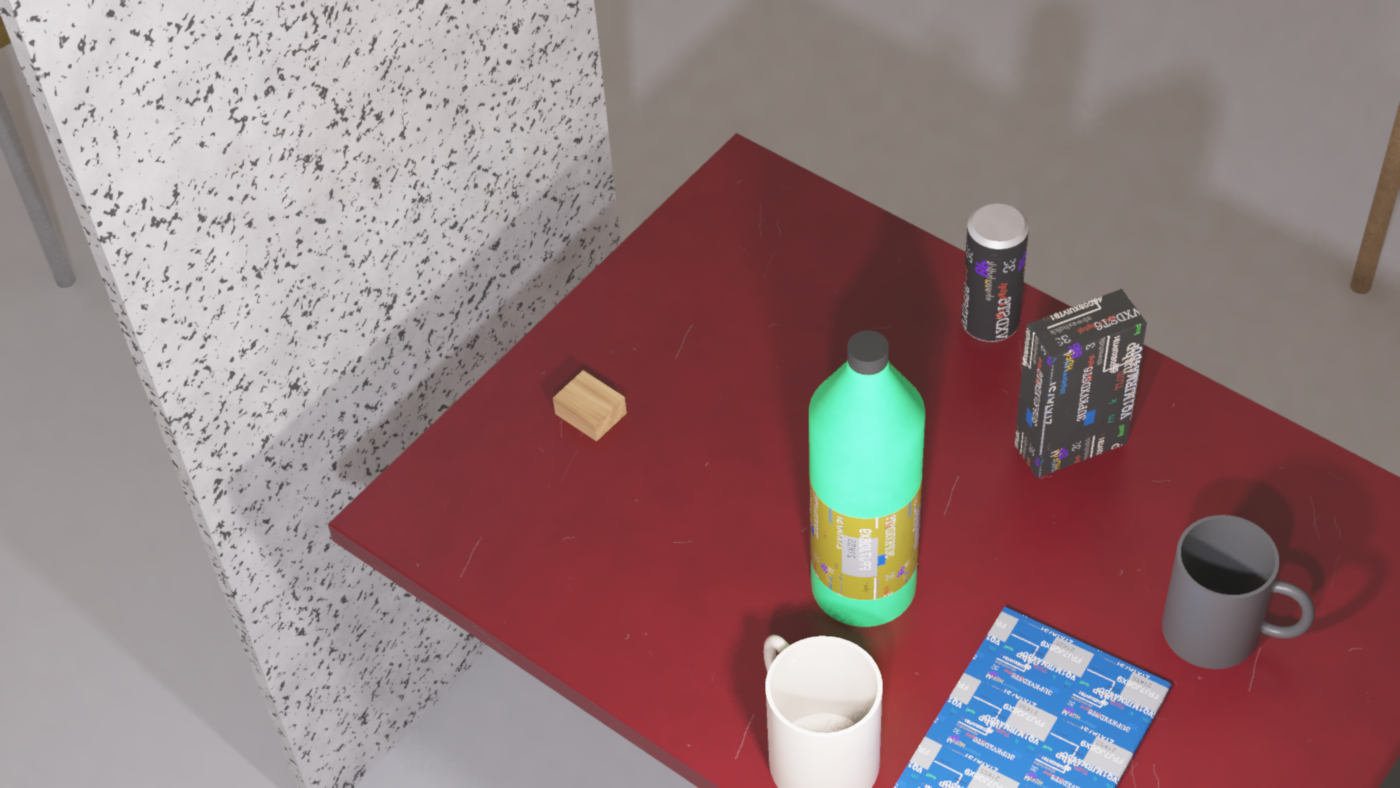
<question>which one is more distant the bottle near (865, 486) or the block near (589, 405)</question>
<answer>block</answer>
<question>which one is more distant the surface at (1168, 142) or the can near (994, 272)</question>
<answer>surface at (1168, 142)</answer>
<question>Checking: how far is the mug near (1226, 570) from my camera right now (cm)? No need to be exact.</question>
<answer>185</answer>
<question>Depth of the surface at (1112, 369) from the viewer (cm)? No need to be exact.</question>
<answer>188</answer>
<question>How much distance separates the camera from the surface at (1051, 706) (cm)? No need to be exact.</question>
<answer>180</answer>
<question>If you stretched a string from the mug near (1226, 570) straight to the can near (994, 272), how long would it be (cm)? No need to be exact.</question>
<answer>33</answer>
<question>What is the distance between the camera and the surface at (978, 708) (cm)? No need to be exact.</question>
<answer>181</answer>
